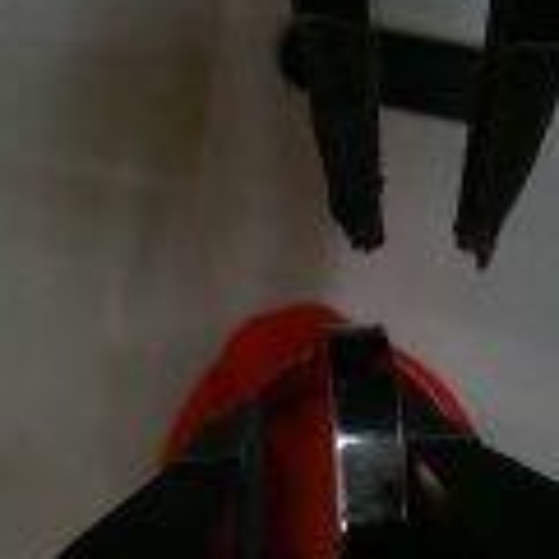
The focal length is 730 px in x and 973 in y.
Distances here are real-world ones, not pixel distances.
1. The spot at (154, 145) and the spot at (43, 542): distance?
3.8 in
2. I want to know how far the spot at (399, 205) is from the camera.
9.0 in
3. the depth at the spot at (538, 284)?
8.8 in
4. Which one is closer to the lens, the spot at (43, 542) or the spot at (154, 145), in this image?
the spot at (43, 542)
